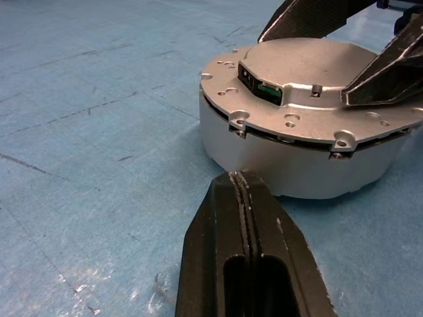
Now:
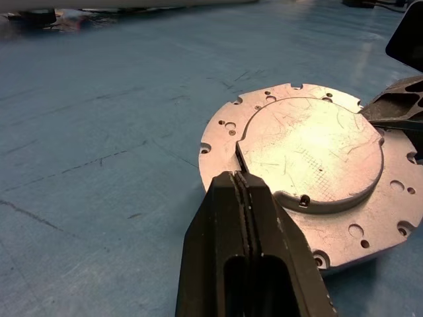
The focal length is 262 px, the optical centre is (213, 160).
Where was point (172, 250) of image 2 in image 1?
[164, 188]
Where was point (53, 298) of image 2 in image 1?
[44, 233]
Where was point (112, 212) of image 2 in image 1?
[102, 156]
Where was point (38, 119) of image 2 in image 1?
[21, 74]
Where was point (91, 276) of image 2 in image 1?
[82, 213]
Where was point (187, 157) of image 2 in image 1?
[179, 106]
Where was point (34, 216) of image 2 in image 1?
[21, 161]
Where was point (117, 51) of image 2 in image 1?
[103, 10]
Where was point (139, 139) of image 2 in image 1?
[128, 90]
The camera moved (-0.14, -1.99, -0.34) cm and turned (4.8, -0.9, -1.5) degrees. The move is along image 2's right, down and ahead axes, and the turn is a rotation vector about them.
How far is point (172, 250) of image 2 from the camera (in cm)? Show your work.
Same point in image 1: (164, 188)
Lens distortion: small
Corrected for the turn = (164, 188) rotated by (-4.8, 0.9, 1.5) degrees = (167, 209)
Parallax in y = 209 - 250 = -41 px
Pixels from centre = 209 - 160 = 49 px
Depth = (focal length * move down - pixels from centre * move ahead) / parallax = (262 * (-1.99) - 49 * (-0.34)) / (-41) = (-521.38 - (-16.66)) / (-41) = -504.72 / (-41) = 12.3 cm
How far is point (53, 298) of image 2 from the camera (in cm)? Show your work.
Same point in image 1: (44, 233)
Lens distortion: small
Corrected for the turn = (44, 233) rotated by (-4.8, 0.9, 1.5) degrees = (43, 252)
Parallax in y = 252 - 298 = -46 px
Pixels from centre = 252 - 160 = 92 px
Depth = (focal length * move down - pixels from centre * move ahead) / parallax = (262 * (-1.99) - 92 * (-0.34)) / (-46) = (-521.38 - (-31.28)) / (-46) = -490.1 / (-46) = 10.7 cm
